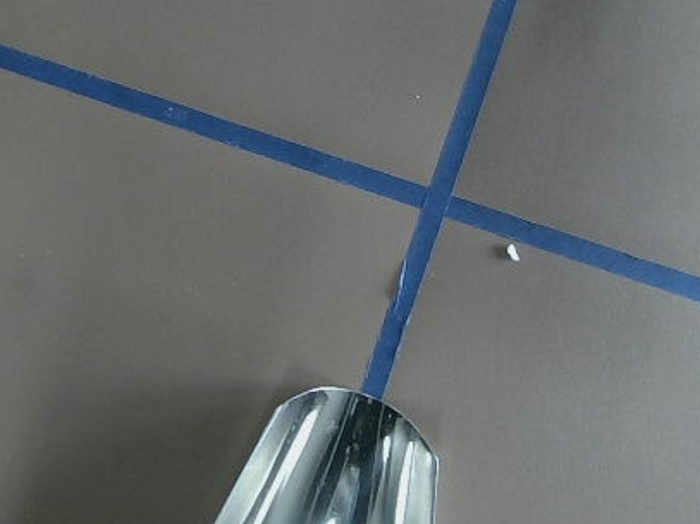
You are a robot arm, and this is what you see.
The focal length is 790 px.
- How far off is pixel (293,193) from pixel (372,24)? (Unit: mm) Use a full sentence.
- A straight line from pixel (372,24) to pixel (293,193) would be 82 mm long.
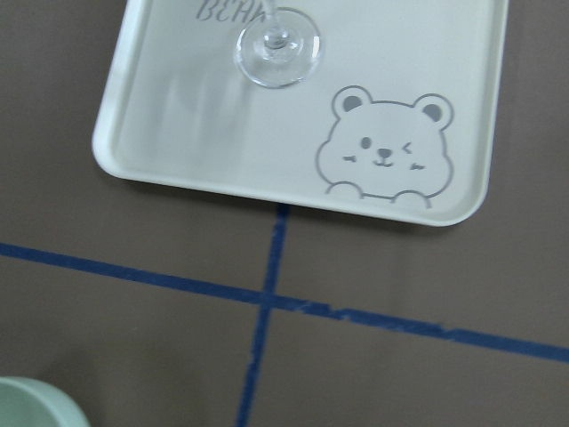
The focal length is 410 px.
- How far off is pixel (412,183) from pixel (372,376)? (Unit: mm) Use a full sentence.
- A straight line from pixel (372,376) to pixel (412,183) would be 145 mm long.
